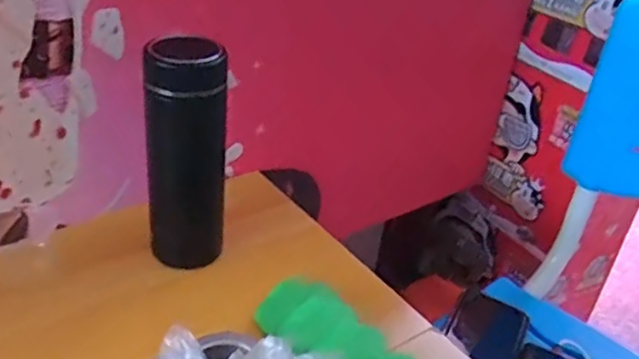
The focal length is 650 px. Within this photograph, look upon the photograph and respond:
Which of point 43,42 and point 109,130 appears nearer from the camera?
point 43,42

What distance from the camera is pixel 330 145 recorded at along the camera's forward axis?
153.3 cm

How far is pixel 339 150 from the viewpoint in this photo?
1514 millimetres

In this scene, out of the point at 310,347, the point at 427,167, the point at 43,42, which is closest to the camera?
the point at 310,347

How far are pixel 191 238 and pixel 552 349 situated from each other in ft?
1.438

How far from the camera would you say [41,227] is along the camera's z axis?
0.669m

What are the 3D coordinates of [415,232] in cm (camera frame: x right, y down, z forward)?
(20.0, 11.1, 134.8)

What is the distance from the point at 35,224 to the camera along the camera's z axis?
0.665 meters

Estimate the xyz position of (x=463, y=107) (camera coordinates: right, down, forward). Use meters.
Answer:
(0.287, -0.144, 1.290)

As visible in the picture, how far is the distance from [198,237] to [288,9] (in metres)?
0.945

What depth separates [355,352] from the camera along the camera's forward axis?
51.8 cm

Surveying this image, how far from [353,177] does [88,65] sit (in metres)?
0.958

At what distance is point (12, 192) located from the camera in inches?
25.16

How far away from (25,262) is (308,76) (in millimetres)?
961

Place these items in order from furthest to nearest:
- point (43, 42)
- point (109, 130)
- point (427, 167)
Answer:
point (427, 167)
point (109, 130)
point (43, 42)

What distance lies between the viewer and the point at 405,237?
1.367 metres

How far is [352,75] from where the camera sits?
1.424m

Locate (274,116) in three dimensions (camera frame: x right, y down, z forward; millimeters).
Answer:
(-109, -153, 1578)

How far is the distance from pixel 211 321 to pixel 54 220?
0.643ft

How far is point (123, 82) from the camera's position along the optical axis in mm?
667

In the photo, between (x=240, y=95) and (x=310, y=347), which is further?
(x=240, y=95)

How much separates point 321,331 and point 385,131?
3.098 ft

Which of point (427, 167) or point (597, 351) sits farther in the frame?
point (427, 167)
